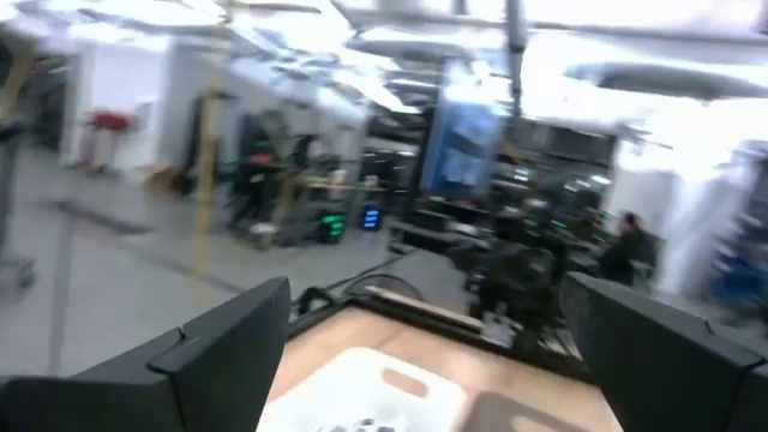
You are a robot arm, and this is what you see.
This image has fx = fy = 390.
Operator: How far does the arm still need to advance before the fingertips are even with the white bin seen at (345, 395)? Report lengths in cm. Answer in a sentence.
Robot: Projected onto the approach axis, the distance from the fingertips to the white bin seen at (345, 395) comes to 23.5 cm.
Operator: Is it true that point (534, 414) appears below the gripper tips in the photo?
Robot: Yes.
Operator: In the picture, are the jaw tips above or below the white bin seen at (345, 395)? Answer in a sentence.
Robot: The jaw tips appear above the white bin seen at (345, 395) in the picture.
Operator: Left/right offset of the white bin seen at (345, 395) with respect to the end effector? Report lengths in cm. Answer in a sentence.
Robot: I need to move sideways to line up with the white bin seen at (345, 395), and the move is 5.7 cm left.
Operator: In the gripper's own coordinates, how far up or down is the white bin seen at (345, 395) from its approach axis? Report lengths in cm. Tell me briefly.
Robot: Shift 26.9 cm down.
